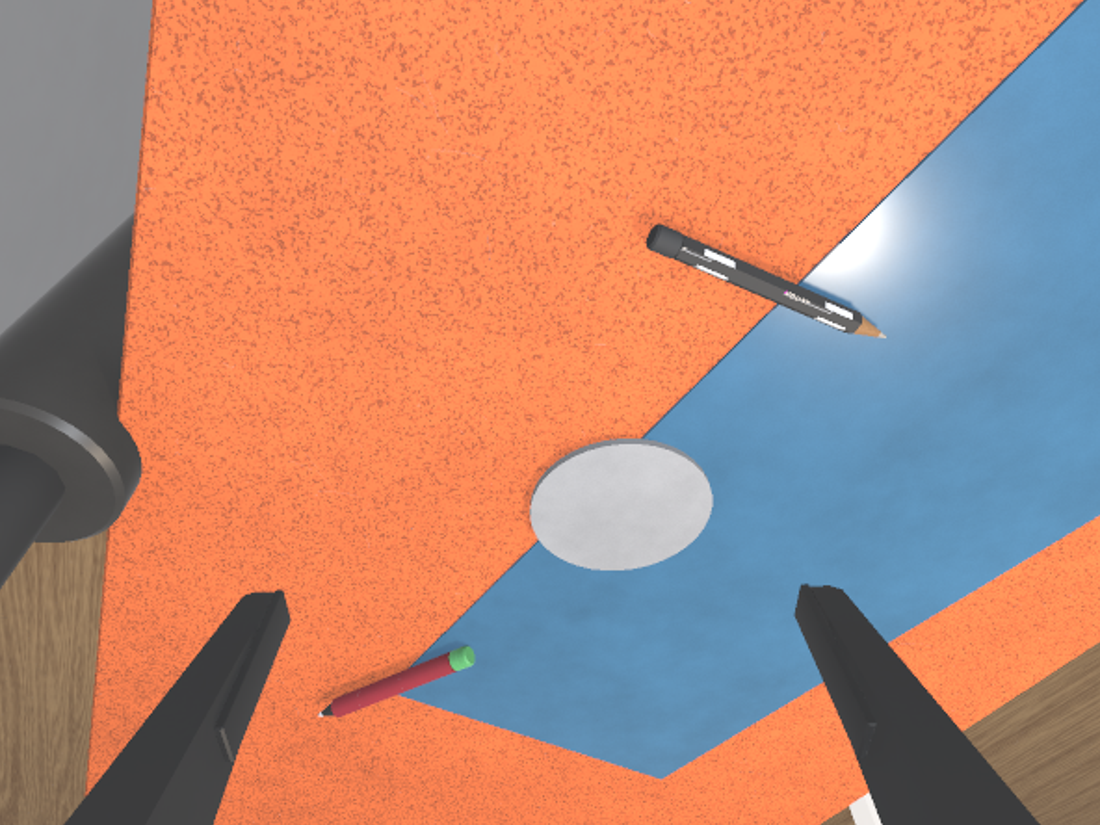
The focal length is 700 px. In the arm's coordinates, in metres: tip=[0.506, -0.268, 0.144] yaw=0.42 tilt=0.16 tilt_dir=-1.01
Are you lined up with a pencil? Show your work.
Pencil: pixel (757, 281)
Going straight down, the gripper lands at: (524, 218)
Error right in the picture ≈ 0.089 m
Error up in the picture ≈ -0.023 m
Picture right, in the arm's axes = (cos(yaw), sin(yaw)) = (cos(0.42), sin(0.42)) = (0.913, 0.408)
Picture up, in the arm's axes = (-sin(yaw), cos(yaw)) = (-0.408, 0.913)
Move = error right × picture right + error up × picture up = 0.089 × (0.913, 0.408) + (-0.023) × (-0.408, 0.913) = (0.091, 0.015) m
Goal = tip + move = (0.506, -0.268) + (0.091, 0.015) = (0.597, -0.253) m
Distance to move = √(0.091² + 0.015²) = 0.092 m
Lined up (within 0.02 m)? 0.092 ≥ 0.02, so no
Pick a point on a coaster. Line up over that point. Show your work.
Coaster: pixel (621, 504)
Going straight down, the gripper lands at: (524, 218)
Error right in the picture ≈ 0.046 m
Error up in the picture ≈ -0.151 m
Picture right, in the arm's axes = (cos(yaw), sin(yaw)) = (cos(0.42), sin(0.42)) = (0.913, 0.408)
Picture up, in the arm's axes = (-sin(yaw), cos(yaw)) = (-0.408, 0.913)
Move = error right × picture right + error up × picture up = 0.046 × (0.913, 0.408) + (-0.151) × (-0.408, 0.913) = (0.104, -0.119) m
Goal = tip + move = (0.506, -0.268) + (0.104, -0.119) = (0.610, -0.387) m
Distance to move = √(0.104² + (-0.119)²) = 0.158 m
Lined up before the move (within 0.02 m)? 0.158 ≥ 0.02, so no
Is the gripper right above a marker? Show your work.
Marker: pixel (402, 682)
Going straight down, the gripper lands at: (524, 218)
Error right in the picture ≈ -0.082 m
Error up in the picture ≈ -0.296 m
Picture right, in the arm's axes = (cos(yaw), sin(yaw)) = (cos(0.42), sin(0.42)) = (0.913, 0.408)
Picture up, in the arm's axes = (-sin(yaw), cos(yaw)) = (-0.408, 0.913)
Move = error right × picture right + error up × picture up = -0.082 × (0.913, 0.408) + (-0.296) × (-0.408, 0.913) = (0.046, -0.304) m
Goal = tip + move = (0.506, -0.268) + (0.046, -0.304) = (0.552, -0.572) m
Distance to move = √(0.046² + (-0.304)²) = 0.307 m
Lined up (within 0.02 m)? 0.307 ≥ 0.02, so no
